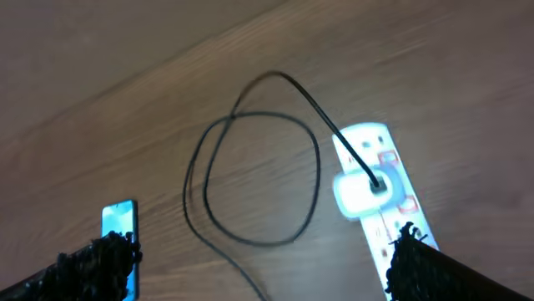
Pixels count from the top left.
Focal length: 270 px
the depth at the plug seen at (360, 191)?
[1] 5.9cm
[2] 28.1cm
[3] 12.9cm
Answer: [2]
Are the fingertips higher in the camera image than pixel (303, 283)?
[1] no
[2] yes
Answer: [2]
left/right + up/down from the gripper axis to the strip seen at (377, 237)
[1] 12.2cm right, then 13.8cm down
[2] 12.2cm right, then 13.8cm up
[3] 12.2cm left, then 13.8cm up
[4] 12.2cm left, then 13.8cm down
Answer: [1]
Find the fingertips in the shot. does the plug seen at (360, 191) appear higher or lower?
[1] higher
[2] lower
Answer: [1]
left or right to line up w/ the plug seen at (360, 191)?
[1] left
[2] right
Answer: [2]
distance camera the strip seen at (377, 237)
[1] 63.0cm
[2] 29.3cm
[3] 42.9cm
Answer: [2]
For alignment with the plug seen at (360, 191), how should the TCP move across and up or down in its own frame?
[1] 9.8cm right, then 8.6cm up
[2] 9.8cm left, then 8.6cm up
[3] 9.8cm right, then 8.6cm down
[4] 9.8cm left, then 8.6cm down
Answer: [3]
